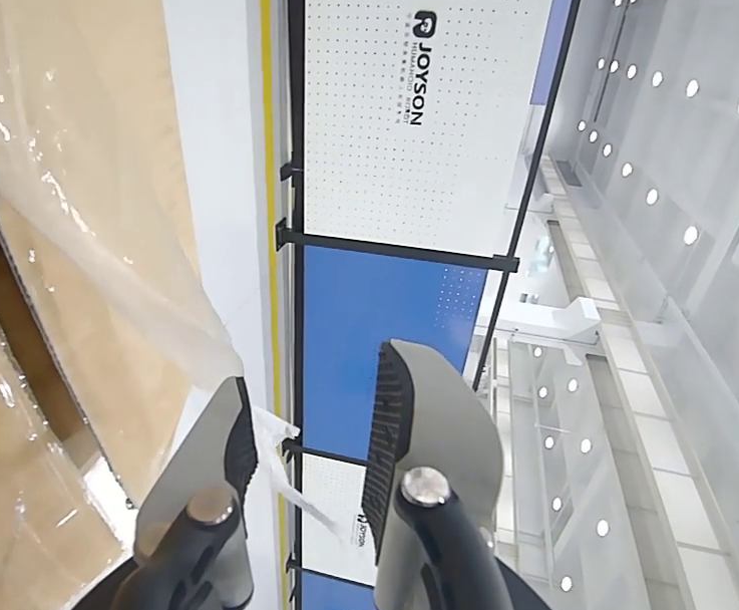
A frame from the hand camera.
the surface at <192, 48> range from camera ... 155 centimeters.
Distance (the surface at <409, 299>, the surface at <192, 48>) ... 147 centimeters.
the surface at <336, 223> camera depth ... 245 centimeters.
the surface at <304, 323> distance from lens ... 273 centimeters.
